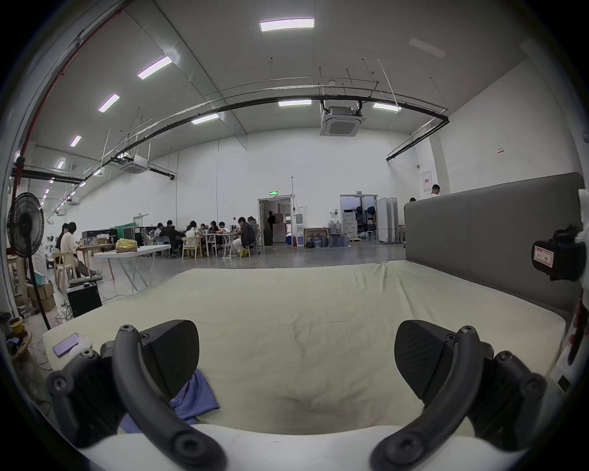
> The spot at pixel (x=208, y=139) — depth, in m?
6.886
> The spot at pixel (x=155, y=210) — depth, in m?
7.257
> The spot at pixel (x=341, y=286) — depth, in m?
0.905
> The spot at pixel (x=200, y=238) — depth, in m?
5.058
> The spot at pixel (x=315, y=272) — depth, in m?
1.248
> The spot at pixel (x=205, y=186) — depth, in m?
7.190
